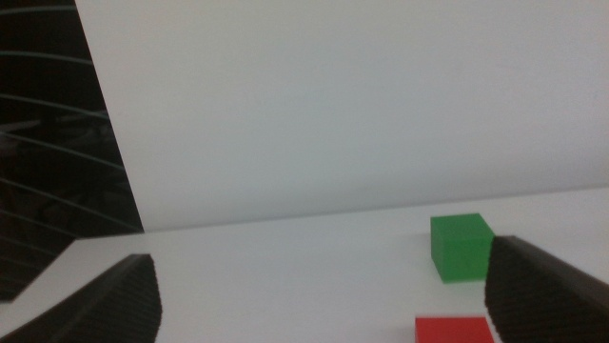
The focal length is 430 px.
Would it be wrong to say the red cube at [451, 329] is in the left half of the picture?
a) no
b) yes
b

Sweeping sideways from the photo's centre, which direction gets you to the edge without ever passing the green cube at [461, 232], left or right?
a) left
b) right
a

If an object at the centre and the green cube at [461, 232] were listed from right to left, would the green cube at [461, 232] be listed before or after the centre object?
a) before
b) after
a

